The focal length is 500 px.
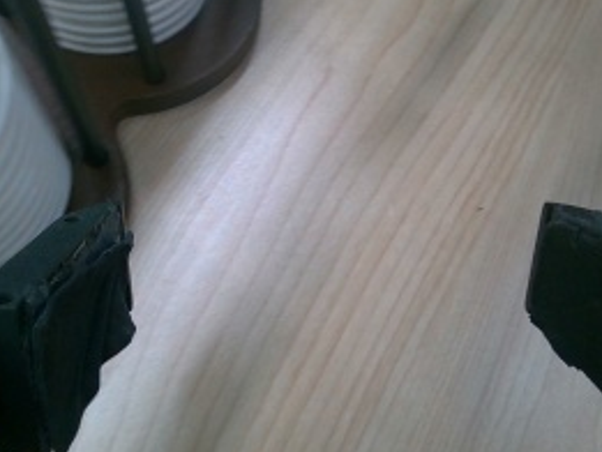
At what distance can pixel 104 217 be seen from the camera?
0.09 m

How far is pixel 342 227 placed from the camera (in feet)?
0.59

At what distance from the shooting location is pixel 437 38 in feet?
0.71

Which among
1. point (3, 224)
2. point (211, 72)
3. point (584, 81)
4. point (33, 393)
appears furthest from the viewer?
point (584, 81)

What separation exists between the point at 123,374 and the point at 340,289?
2.92 inches

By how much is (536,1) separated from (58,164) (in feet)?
0.71

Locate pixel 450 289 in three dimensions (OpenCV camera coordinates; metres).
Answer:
(0.051, 0.022, 0.175)

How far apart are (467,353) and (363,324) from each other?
0.117 ft

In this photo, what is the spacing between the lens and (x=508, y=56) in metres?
0.22

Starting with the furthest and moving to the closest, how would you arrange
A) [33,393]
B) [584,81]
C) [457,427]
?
[584,81] → [457,427] → [33,393]

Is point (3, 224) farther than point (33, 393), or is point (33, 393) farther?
point (3, 224)

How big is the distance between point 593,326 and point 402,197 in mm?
113

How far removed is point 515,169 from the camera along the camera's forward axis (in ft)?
0.65

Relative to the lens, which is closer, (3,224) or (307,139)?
(3,224)

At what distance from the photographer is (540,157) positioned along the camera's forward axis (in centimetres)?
20.0

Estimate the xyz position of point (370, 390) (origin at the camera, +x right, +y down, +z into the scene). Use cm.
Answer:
(2.2, 5.2, 15.9)

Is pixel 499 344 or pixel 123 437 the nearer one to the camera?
pixel 123 437

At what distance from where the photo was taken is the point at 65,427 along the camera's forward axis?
7.5 cm

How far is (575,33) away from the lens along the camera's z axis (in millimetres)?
228

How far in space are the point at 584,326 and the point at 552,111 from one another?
0.516 ft

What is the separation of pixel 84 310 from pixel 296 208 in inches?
4.23

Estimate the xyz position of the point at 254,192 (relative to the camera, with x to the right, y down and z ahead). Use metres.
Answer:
(-0.017, -0.012, 0.180)

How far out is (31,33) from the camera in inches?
4.34
